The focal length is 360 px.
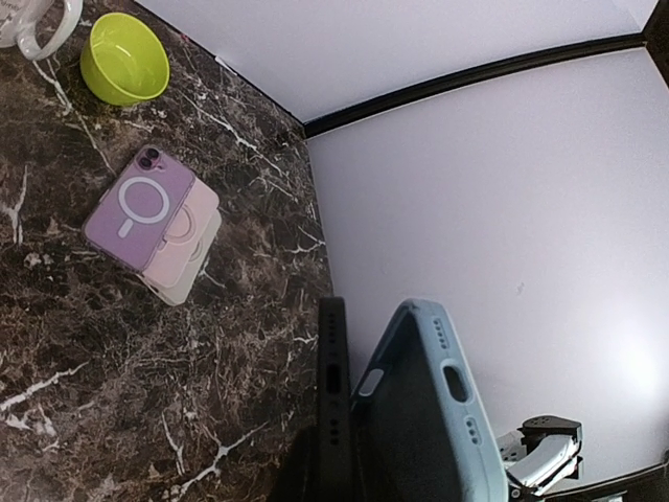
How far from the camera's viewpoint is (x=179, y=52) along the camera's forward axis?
45.0 centimetres

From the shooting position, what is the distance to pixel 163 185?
353mm

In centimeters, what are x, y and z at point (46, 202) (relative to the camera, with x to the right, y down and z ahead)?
(-24.3, -4.4, 24.5)

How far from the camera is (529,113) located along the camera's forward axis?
0.693 m

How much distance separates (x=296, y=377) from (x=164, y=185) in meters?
0.358

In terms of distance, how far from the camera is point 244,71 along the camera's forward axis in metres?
0.636

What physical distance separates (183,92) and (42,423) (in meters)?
0.438

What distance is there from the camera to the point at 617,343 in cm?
56.5

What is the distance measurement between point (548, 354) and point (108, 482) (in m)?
0.769

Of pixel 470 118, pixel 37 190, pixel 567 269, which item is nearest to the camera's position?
pixel 37 190

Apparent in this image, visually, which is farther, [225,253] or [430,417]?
[225,253]

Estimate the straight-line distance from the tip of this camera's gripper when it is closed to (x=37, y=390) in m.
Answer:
0.256

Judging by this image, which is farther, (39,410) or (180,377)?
(180,377)

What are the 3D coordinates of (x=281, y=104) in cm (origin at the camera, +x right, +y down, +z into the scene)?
(-10.2, -34.2, 77.8)

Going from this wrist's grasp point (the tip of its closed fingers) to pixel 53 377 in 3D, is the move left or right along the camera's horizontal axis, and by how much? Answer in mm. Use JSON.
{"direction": "left", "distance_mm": 220}

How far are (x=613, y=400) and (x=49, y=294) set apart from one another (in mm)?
943

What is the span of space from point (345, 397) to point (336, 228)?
0.792 metres

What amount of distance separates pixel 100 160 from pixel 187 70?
23.6 centimetres

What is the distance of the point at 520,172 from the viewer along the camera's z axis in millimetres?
695

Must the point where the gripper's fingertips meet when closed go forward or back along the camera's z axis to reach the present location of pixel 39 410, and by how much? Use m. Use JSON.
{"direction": "forward", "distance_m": 0.104}

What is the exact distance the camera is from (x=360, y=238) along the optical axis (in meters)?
0.835

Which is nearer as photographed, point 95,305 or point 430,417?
point 430,417

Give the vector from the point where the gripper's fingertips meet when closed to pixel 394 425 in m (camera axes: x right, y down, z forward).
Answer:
(0.019, 0.000, 0.009)

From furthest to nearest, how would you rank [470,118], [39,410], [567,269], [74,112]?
[470,118] > [567,269] > [74,112] > [39,410]

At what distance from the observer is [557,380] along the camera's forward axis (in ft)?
2.015

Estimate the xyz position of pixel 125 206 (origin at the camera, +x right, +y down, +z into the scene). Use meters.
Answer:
(-0.194, -0.044, 0.309)

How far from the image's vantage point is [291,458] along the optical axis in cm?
7.3
